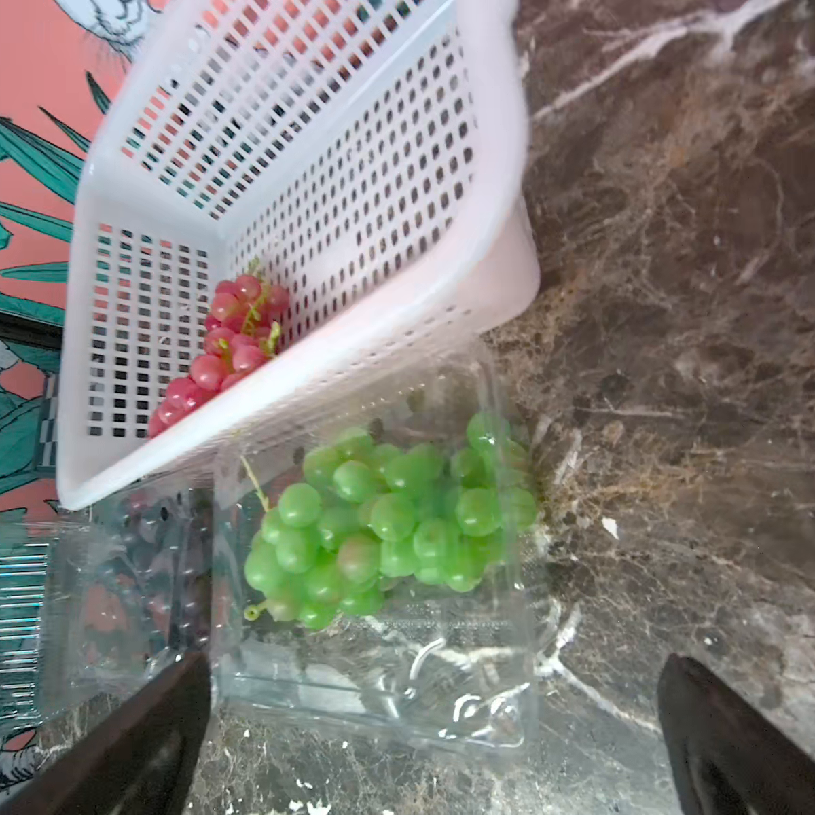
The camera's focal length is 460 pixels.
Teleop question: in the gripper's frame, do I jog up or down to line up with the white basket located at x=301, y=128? up
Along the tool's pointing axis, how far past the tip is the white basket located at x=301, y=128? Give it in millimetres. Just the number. 309
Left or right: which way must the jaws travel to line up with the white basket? left
